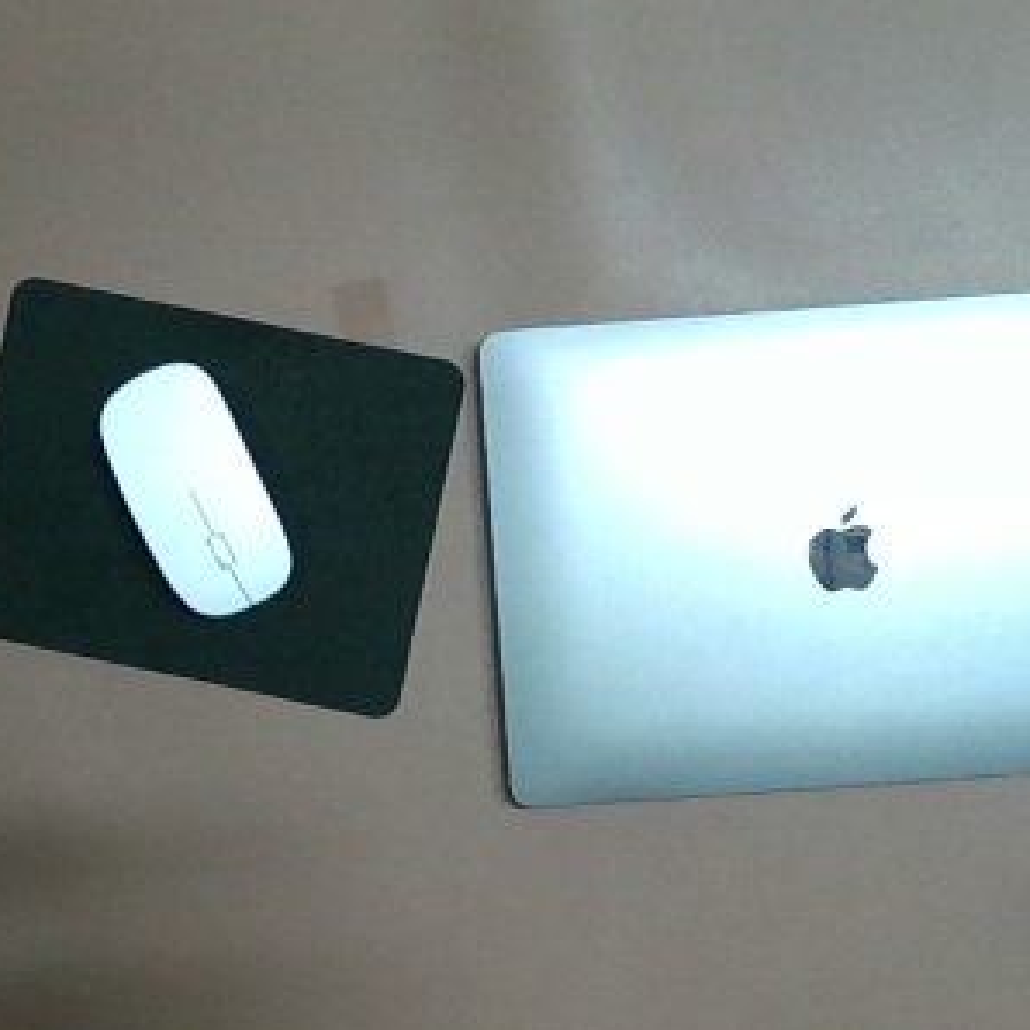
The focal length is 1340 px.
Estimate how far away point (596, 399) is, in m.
0.59
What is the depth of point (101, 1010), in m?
0.62
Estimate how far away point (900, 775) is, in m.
0.60
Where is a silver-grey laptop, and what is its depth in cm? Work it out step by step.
Position in the image: (824, 547)
Opposite edges: (824, 311), (858, 783)
Size in the image = sqrt((858 - 824)^2 + (783 - 311)^2) = 473 px
Real size: about 20.9 cm
Depth = focal length * real size / size in the image = 1340 * 20.9 / 473 = 59.2 cm
